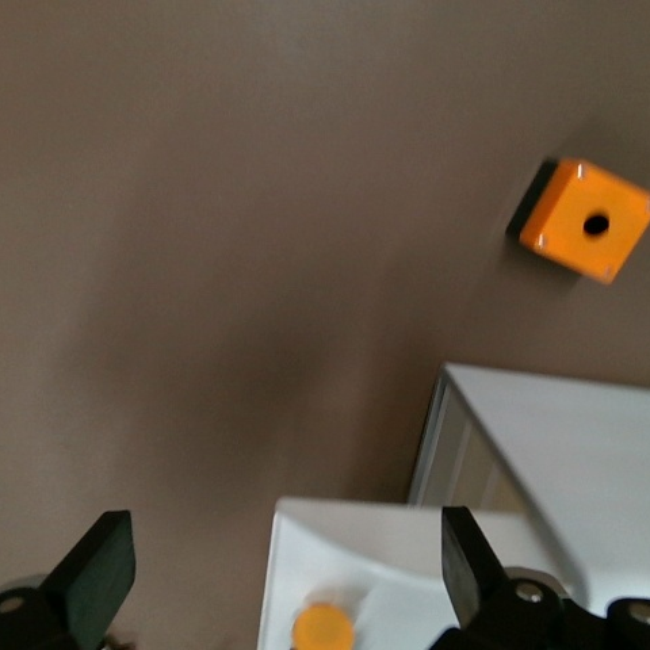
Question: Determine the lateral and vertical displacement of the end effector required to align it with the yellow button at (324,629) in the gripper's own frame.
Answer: Right by 1.3 centimeters and down by 12.4 centimeters

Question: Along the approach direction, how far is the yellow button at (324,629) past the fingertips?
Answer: 11.5 centimeters

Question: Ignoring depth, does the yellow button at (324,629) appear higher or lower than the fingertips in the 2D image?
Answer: Lower

